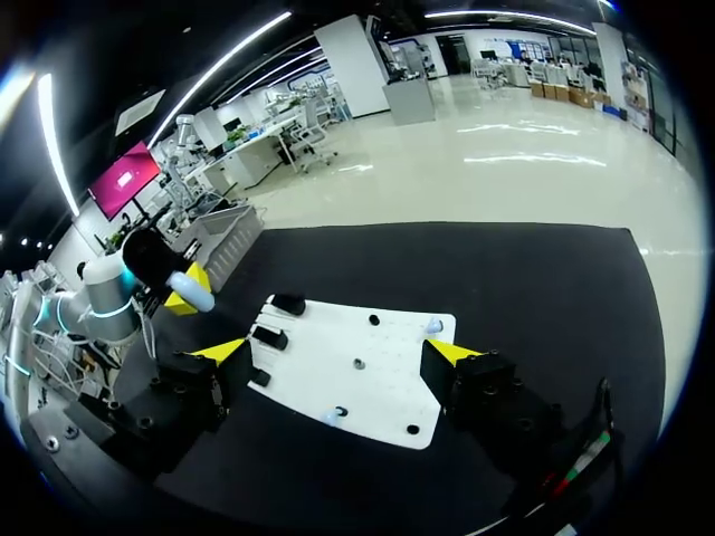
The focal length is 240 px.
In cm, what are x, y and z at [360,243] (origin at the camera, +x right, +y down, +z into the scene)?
(2.8, -2.9, 41.2)

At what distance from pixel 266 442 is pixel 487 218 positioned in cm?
164.6

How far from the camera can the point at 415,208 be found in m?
1.723

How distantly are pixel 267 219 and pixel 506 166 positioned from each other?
2530 millimetres

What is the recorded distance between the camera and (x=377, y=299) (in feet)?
1.041

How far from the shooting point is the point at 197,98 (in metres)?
3.885

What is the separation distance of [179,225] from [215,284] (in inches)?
79.56

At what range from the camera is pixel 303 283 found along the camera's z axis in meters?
0.393

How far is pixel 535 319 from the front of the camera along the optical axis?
20.5cm

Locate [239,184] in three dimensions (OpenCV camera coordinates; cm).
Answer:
(-188.6, -137.4, 383.5)

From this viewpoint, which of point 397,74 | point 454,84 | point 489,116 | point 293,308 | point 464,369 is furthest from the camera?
point 454,84

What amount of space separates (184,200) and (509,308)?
11.081 feet

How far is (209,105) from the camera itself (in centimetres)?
466.6

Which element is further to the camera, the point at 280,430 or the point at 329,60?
the point at 329,60

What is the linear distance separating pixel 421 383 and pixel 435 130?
3475mm

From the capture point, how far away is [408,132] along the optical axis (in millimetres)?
3022

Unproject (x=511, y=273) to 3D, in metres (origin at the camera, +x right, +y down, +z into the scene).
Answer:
(0.225, 0.017, 0.261)

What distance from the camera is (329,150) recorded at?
350.6cm

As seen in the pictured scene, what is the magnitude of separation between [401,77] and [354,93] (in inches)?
50.19

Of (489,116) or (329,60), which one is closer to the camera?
(489,116)

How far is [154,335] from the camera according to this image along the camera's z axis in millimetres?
446

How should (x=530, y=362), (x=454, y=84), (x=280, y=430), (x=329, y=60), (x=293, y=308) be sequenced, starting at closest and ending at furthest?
(x=530, y=362), (x=280, y=430), (x=293, y=308), (x=329, y=60), (x=454, y=84)

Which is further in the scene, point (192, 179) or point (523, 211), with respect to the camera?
point (192, 179)
